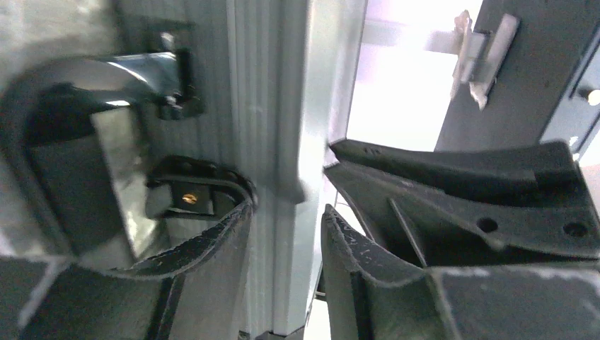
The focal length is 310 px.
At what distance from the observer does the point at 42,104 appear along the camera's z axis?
94mm

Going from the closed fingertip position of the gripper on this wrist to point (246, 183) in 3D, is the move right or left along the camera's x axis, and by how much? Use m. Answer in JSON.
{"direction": "left", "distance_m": 0.020}

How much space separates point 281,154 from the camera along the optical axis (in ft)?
0.460

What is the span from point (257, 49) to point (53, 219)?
0.097 meters

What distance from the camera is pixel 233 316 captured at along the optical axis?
10.5 centimetres

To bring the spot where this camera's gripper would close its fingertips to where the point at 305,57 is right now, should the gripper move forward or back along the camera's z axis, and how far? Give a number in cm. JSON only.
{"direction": "back", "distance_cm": 3.3}

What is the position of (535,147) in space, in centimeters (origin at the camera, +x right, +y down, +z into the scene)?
(12.8, -1.3, 16.3)

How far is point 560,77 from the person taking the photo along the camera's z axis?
0.275 meters

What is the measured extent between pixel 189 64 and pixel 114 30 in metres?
0.046

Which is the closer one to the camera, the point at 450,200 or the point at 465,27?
the point at 450,200

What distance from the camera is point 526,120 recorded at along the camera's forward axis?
0.319 m

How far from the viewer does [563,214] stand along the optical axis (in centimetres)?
13.7

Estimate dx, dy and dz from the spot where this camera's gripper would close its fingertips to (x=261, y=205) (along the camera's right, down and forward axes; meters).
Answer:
(-0.013, 0.000, 0.009)

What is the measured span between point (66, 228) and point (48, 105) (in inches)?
1.80

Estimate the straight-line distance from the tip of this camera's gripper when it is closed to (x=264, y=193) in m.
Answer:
0.014

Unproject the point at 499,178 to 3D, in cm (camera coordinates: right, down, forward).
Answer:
(10.5, 0.4, 15.9)

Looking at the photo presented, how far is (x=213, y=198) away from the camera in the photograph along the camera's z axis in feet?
0.499

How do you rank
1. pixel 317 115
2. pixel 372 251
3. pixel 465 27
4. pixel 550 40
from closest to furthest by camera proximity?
pixel 372 251 → pixel 317 115 → pixel 550 40 → pixel 465 27

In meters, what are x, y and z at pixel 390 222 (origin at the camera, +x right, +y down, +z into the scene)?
(0.052, 0.028, 0.172)

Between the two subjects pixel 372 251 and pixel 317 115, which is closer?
pixel 372 251

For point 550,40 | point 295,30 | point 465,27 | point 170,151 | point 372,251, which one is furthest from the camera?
point 465,27

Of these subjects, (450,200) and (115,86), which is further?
(450,200)

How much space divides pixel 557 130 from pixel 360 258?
313 millimetres

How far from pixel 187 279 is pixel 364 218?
0.423ft

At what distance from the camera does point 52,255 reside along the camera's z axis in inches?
4.82

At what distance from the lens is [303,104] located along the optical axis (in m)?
0.126

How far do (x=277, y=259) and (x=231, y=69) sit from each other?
0.107 m
